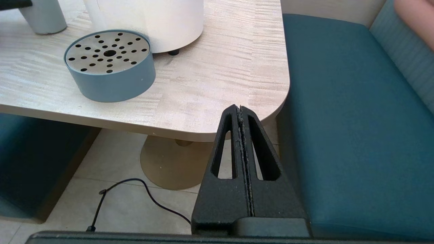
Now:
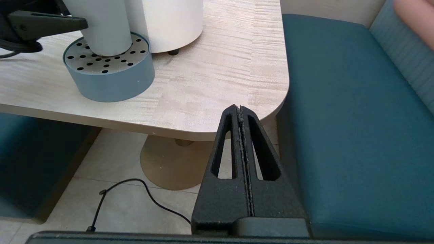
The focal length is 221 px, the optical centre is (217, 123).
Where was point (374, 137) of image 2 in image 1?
[374, 137]
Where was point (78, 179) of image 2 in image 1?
[78, 179]
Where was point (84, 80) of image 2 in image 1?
[85, 80]
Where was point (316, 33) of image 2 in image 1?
[316, 33]
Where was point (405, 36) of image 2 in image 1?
[405, 36]
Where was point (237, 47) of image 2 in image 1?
[238, 48]
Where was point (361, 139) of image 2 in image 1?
[362, 140]
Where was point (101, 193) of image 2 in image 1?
[101, 193]
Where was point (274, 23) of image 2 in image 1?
[275, 23]
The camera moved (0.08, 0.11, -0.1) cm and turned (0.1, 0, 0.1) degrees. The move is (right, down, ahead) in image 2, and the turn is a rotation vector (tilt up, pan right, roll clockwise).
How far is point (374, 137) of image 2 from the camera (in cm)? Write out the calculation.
In image 1: (374, 137)
Lens distortion: small
With the camera's turn undone = (374, 137) rotated by (-0.1, 0, -0.1) degrees = (374, 137)
Disparity in x = 374 - 374 = 0 px, too small to triangulate
Depth: about 65.4 cm
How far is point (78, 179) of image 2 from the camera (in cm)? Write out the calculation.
In image 1: (78, 179)
Lens distortion: small
With the camera's turn undone = (78, 179) rotated by (-0.1, 0, -0.1) degrees = (78, 180)
Disparity in y = 180 - 179 = 1 px, too small to triangulate
Depth: about 97.8 cm
